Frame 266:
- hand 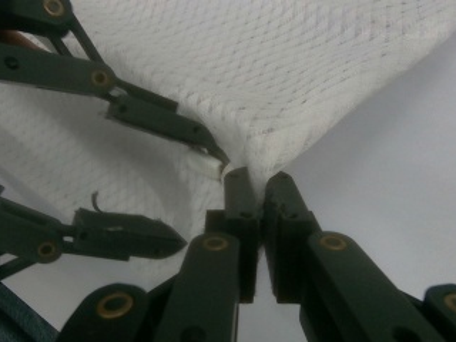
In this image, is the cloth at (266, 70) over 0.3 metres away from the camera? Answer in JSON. {"answer": false}
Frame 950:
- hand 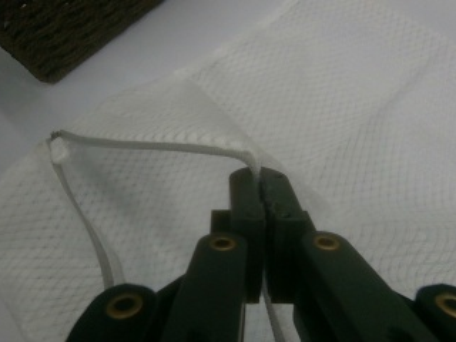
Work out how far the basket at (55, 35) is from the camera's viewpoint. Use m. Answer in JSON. {"answer_m": 0.250}
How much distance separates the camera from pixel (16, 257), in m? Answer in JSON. {"answer_m": 0.195}
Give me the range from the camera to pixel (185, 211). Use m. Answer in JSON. {"answer_m": 0.207}
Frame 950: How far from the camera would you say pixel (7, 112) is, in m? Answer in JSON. {"answer_m": 0.265}
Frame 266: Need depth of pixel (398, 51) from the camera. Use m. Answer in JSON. {"answer_m": 0.128}
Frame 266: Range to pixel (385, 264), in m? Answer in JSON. {"answer_m": 0.165}
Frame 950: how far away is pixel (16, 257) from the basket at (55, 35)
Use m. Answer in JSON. {"answer_m": 0.175}
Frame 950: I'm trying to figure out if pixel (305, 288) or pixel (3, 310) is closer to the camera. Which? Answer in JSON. {"answer": "pixel (305, 288)"}
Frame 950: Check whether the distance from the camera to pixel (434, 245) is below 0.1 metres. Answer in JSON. {"answer": false}
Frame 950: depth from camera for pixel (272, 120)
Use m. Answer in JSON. {"answer_m": 0.240}
